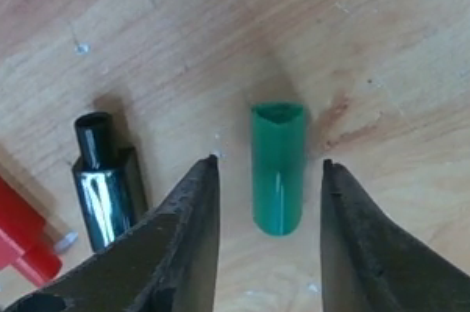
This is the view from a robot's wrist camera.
Operator: What's the 3D distance the green cap at x=278, y=167 to the black cap at x=103, y=186? (in centimeters)
Robot: Looks like 4.1 cm.
Operator: How long is the green cap at x=278, y=167, measured along its longest visible side? (in centimeters)
Robot: My estimate is 3.2 cm.
Operator: Determine the physical width of the green cap at x=278, y=167. (in centimeters)
Robot: 1.2 cm wide.
Operator: The black cap at x=103, y=186 is how far from the camera? (in centimeters)
Robot: The camera is 15.6 cm from the black cap at x=103, y=186.
